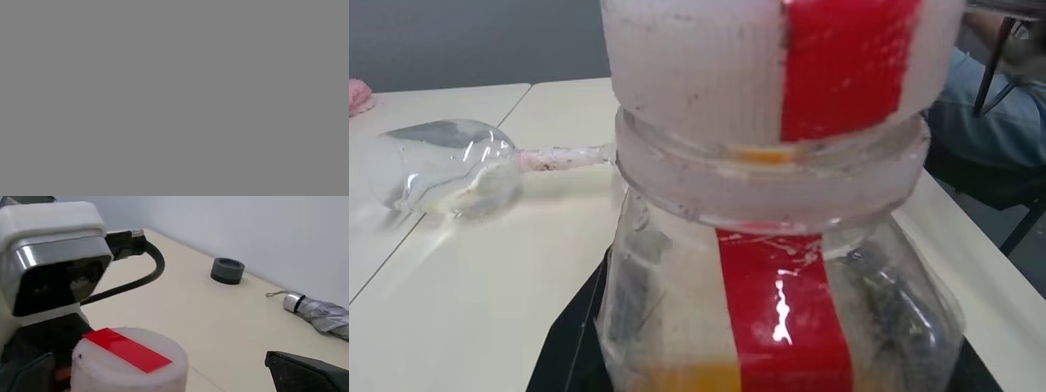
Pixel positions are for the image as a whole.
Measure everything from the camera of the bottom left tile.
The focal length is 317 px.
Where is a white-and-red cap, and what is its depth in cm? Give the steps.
Location: (128, 361)
Opposite edges: (71, 387), (185, 391)
Span in the image = sqrt((185 - 71)**2 + (391 - 387)**2) = 114 px
Actual span ~ 3.9 cm
Distance = focal length * actual span / span in the image = 317 * 3.9 / 114 = 10.8 cm
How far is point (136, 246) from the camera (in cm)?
17.1
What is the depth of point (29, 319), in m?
0.159
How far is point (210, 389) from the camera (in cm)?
36.7
